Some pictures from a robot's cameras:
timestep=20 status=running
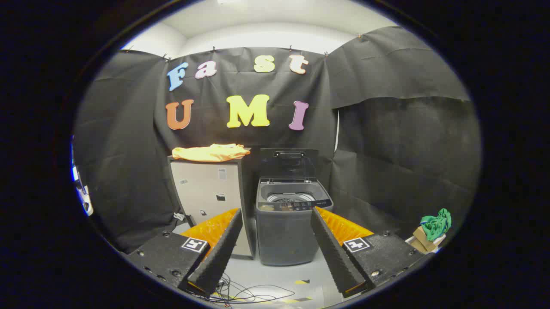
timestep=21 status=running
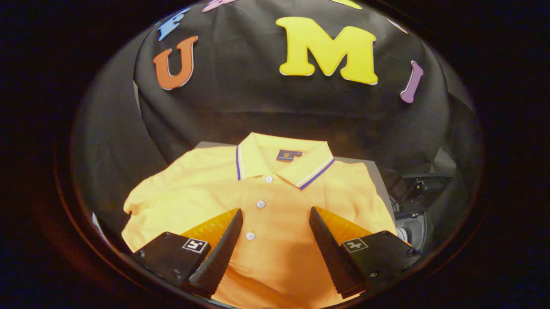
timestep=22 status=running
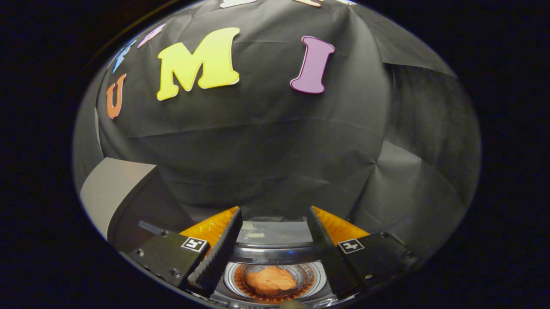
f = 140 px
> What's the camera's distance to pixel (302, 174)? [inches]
24.0
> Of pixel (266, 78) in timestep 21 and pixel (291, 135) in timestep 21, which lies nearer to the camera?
pixel (266, 78) in timestep 21
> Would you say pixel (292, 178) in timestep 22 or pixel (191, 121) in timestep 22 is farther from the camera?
pixel (292, 178) in timestep 22
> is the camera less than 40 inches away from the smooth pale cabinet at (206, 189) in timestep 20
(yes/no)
yes
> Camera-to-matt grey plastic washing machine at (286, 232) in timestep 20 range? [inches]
22.7
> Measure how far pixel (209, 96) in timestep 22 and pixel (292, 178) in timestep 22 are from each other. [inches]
19.7
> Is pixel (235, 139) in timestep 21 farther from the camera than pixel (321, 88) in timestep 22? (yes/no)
yes
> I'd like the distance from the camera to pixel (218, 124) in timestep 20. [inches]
38.2
